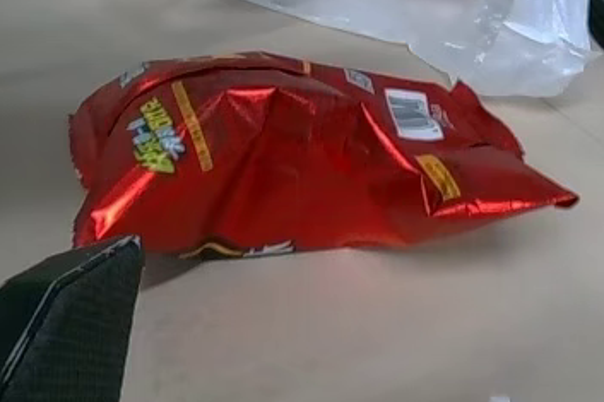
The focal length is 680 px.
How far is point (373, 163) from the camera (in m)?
0.25
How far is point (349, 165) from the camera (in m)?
0.25
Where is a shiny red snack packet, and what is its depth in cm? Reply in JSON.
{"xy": [233, 154], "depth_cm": 23.2}
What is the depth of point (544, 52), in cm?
35.4
